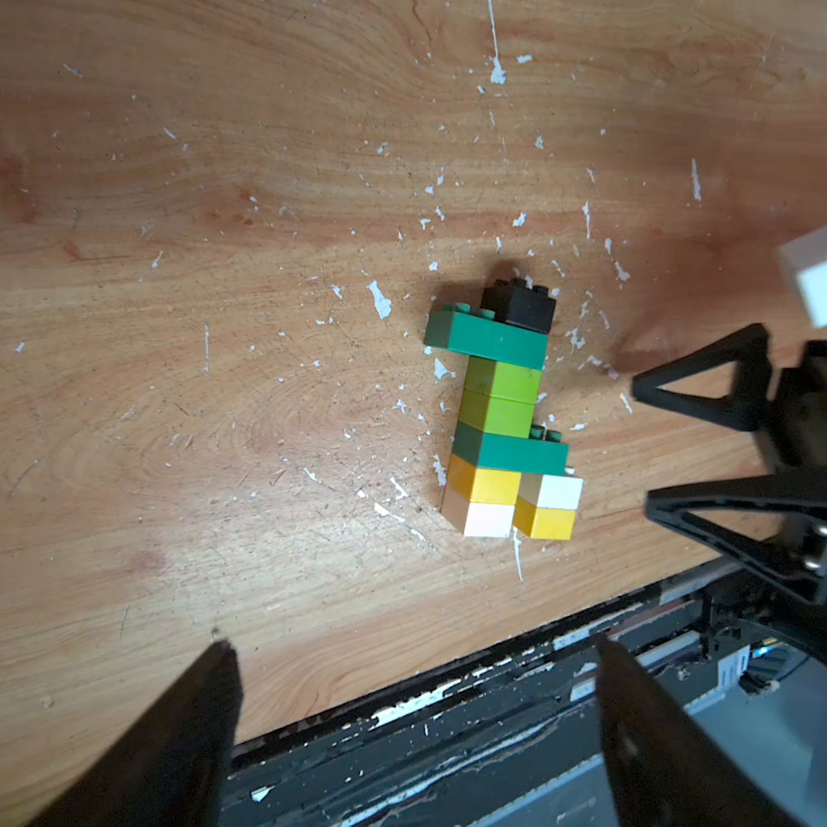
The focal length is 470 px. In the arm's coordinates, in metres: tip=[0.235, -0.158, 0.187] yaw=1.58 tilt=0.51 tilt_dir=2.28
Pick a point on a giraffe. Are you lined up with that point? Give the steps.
Giraffe: at (502, 415)
Spot straight below the gripper: (283, 454)
Error right in the image ≈ 0.119 m
Error up in the image ≈ 0.017 m
Image right, in the arm's axes = (cos(yaw), sin(yaw)) = (cos(1.58), sin(1.58)) = (-0.009, 1.000)
Image up, in the arm's axes = (-sin(yaw), cos(yaw)) = (-1.000, -0.009)
Move = error right · image right + error up · image up = 0.119 · (-0.009, 1.000) + 0.017 · (-1.000, -0.009) = (-0.018, 0.119) m
New position = tip + move = (0.235, -0.158) + (-0.018, 0.119) = (0.217, -0.039) m
Length of the move = √((-0.018)² + 0.119²) = 0.120 m
Lined up (within 0.02 m)? 0.120 ≥ 0.02, so no
